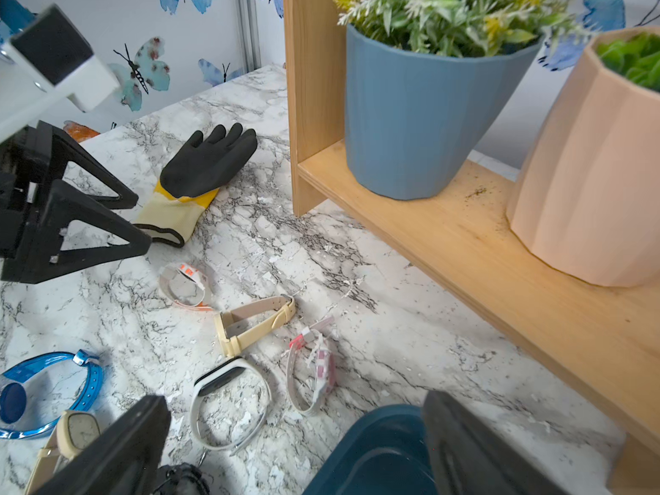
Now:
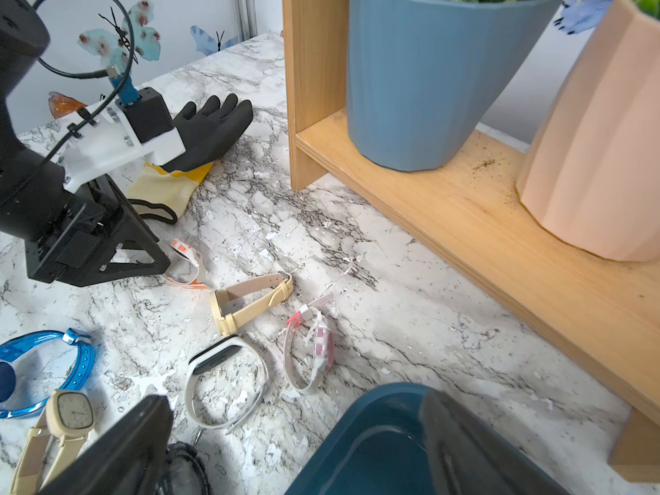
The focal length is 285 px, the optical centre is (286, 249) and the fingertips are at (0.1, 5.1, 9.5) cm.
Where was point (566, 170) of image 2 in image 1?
[548, 201]
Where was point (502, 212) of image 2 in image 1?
[494, 238]
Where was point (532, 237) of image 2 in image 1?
[522, 263]
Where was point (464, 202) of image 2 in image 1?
[457, 229]
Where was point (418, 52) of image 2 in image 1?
[408, 96]
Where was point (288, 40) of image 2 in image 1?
[290, 78]
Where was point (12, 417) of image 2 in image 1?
[23, 438]
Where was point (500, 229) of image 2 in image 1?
[492, 255]
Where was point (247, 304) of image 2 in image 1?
[251, 326]
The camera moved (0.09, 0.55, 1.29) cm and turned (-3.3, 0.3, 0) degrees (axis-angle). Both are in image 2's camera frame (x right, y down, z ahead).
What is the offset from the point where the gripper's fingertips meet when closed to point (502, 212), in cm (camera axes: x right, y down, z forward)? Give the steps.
In image 1: (494, 238)
Lens distortion: small, but non-square pixels can throw off triangulation
Depth ≈ 23.2 cm
Right of the camera ≈ 17.7 cm
Down from the camera ≈ -2.8 cm
Offset = (right, down, depth) − fingertips = (17.7, -2.8, 23.2) − (0.1, 5.1, 9.5) = (17.6, -7.9, 13.7) cm
Between the fingers? no
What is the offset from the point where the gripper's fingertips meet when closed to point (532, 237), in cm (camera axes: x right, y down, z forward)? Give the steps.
In image 1: (522, 263)
Lens distortion: small
Without the rotation = (522, 263) rotated by (3.3, -0.3, 0) degrees = (519, 247)
Parallax in x = 519 − 532 = -13 px
Pixels from centre = 519 − 286 = 233 px
Depth = (focal length × move right − pixels from centre × move ahead) / parallax = (285 × 0.09 − 233 × 1.29) / (-13) = (25.65 − 300.57) / (-13) = -274.92 / (-13) = 21.1 cm
Right of the camera = (x − centre x) × depth / focal length = (532 − 286) × 21.1 / 285 = 18.2 cm
Down from the camera = (y − centre y) × depth / focal length = (237 − 249) × 21.1 / 285 = -0.9 cm
Offset = (right, down, depth) − fingertips = (18.2, -0.9, 21.1) − (0.1, 5.1, 9.5) = (18.1, -6.0, 11.6) cm
Between the fingers? no
